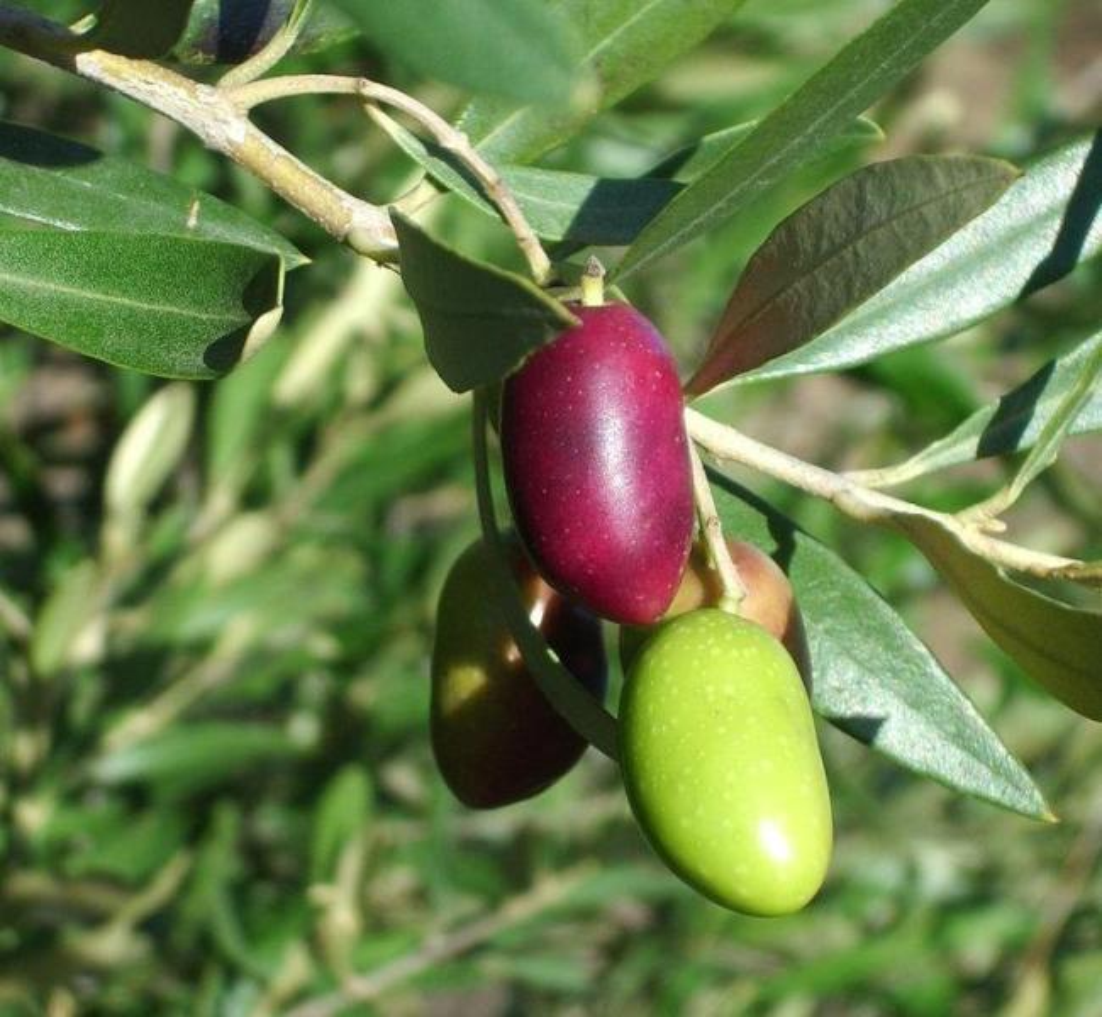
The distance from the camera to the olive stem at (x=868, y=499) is 0.23m.
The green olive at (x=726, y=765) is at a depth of 0.21m.
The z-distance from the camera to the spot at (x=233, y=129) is 0.22m.
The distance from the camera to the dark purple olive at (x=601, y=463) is 0.21m.
